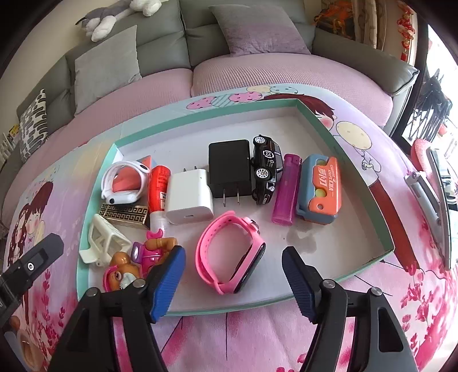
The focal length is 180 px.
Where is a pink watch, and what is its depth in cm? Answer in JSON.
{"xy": [245, 266], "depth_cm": 11.8}
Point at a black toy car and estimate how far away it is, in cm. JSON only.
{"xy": [268, 160], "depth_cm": 15.0}
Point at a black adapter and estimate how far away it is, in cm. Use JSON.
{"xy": [229, 168], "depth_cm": 15.6}
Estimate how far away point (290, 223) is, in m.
0.144
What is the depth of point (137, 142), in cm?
23.0
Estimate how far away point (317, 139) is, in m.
0.195
